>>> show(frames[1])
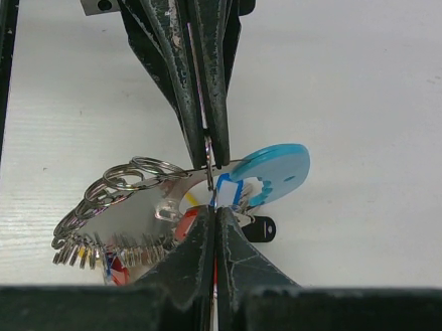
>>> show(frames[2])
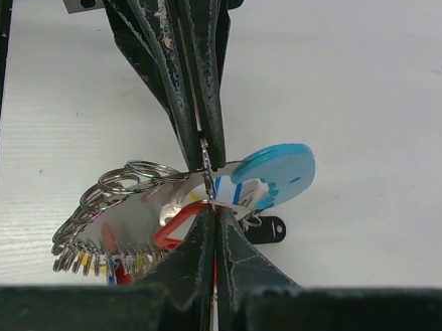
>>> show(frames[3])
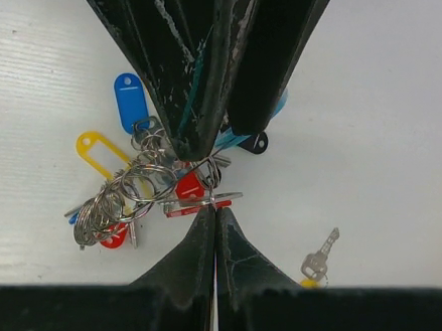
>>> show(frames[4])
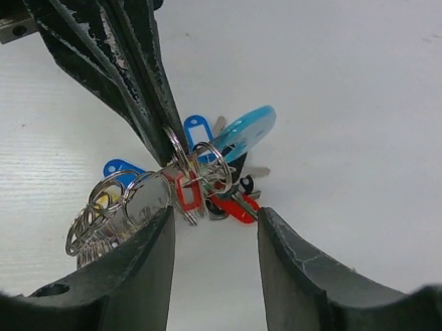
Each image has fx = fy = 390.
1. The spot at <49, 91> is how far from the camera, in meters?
0.339
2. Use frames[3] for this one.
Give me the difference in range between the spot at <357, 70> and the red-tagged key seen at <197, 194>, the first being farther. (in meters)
0.067
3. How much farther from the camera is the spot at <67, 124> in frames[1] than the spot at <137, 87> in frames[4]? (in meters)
0.190
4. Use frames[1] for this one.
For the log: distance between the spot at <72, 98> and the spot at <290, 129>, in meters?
0.203
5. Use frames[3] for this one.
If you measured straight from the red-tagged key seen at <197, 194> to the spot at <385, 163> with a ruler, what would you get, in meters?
0.197
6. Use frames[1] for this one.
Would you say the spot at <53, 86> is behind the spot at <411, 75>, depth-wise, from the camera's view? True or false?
False
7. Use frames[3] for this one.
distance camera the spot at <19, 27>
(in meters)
0.282
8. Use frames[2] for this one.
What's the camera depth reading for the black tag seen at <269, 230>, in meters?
0.317
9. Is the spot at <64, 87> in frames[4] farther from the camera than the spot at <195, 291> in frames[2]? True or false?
True
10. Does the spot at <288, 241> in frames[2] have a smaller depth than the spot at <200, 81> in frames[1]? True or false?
False
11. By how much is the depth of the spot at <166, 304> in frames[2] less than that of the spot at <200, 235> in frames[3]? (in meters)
0.073
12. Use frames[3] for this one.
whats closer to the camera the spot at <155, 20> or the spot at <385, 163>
spot at <155, 20>
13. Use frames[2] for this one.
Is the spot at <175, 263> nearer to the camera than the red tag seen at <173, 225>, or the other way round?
spot at <175, 263>
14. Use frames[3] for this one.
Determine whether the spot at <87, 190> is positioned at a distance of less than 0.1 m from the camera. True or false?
False
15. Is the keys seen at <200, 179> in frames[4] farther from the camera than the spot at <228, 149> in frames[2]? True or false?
False
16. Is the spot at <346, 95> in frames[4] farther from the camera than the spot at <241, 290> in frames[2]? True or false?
True
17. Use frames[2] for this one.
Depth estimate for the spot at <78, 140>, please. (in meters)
0.321
